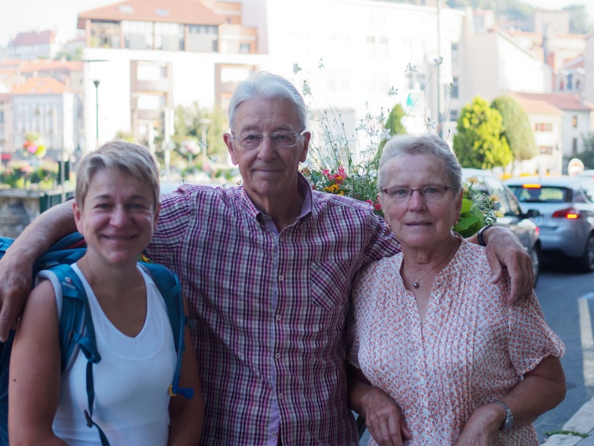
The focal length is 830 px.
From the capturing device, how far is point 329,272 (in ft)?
9.48

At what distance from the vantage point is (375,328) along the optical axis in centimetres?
277

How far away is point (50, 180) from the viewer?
45001 mm

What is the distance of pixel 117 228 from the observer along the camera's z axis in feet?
7.19

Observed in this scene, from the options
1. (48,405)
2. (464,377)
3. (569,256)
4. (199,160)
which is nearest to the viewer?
(48,405)

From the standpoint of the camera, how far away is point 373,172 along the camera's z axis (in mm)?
4013

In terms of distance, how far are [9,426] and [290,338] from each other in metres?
1.01

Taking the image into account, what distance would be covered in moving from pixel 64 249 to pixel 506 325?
138 centimetres

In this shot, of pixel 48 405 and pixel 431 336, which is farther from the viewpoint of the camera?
pixel 431 336

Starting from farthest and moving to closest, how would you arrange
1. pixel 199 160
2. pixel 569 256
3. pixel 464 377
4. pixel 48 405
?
pixel 199 160, pixel 569 256, pixel 464 377, pixel 48 405

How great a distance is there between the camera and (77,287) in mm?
2164

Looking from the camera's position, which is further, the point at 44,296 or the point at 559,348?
the point at 559,348

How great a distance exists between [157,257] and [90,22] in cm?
7903

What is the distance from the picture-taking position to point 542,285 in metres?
13.6

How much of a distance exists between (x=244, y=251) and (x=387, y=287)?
504 mm

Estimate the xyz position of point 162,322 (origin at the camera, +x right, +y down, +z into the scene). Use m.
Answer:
(-0.38, 0.28, 2.32)

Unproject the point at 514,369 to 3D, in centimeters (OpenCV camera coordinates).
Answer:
(69, 47, 264)

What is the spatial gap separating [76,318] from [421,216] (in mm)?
1159

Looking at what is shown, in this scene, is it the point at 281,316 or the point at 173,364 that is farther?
the point at 281,316

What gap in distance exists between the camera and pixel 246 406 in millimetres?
2762

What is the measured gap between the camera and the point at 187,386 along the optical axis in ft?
7.94

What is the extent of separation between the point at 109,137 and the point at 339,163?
7163 cm

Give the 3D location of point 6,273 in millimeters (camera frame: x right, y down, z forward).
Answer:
(-766, 133, 2161)
